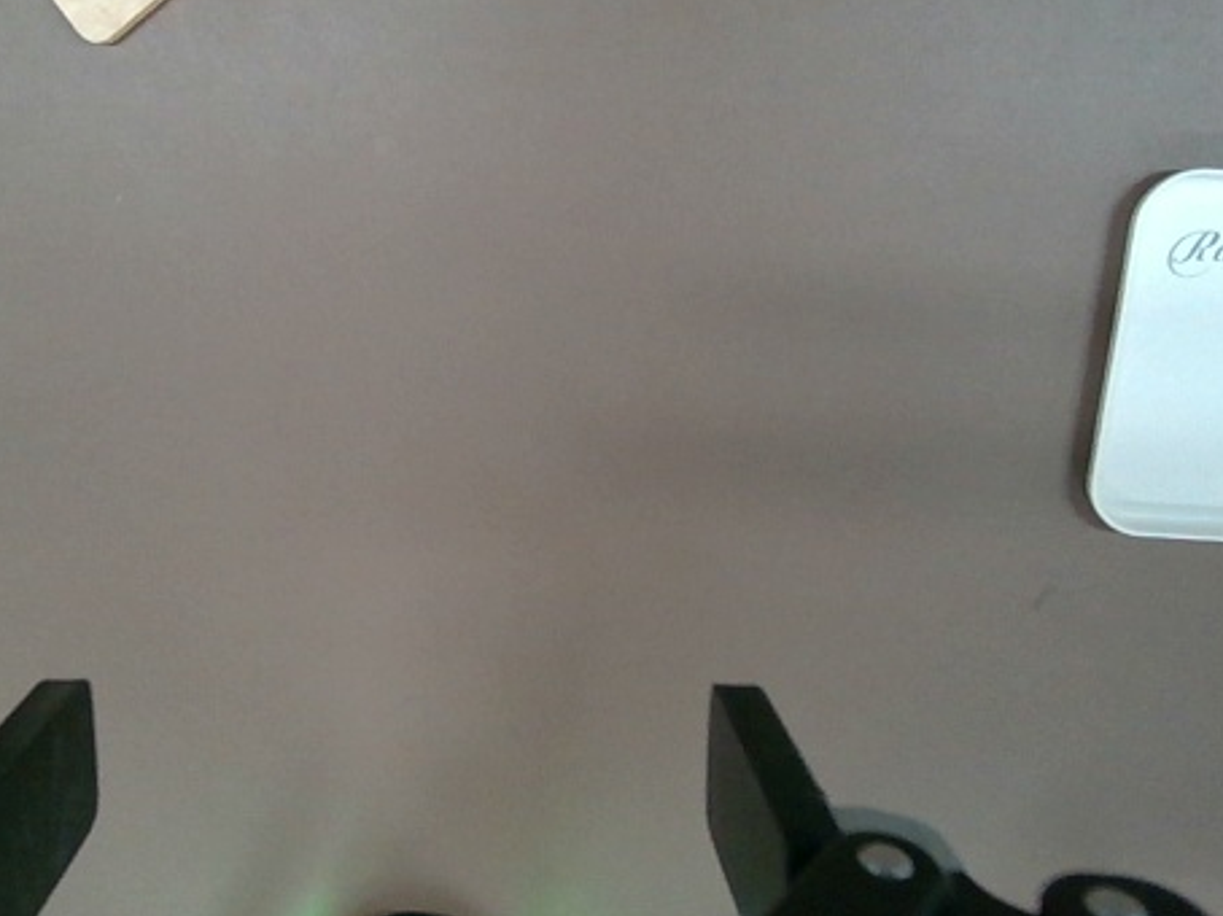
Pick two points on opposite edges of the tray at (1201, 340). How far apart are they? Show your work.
True size ≈ 22.4 cm
Opposite edges: (1201, 171), (1201, 540)
Size in pixels = 540 - 171 = 369 px
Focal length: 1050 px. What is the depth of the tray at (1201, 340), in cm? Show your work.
Distance = focal length · true size / size in pixels = 1050 · 22.4 / 369 = 63.7 cm
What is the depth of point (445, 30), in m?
0.610
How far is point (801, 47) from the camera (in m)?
0.600
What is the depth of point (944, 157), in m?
0.606
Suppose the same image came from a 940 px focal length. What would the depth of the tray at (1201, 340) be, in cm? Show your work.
Distance = focal length · true size / size in pixels = 940 · 22.4 / 369 = 57.1 cm
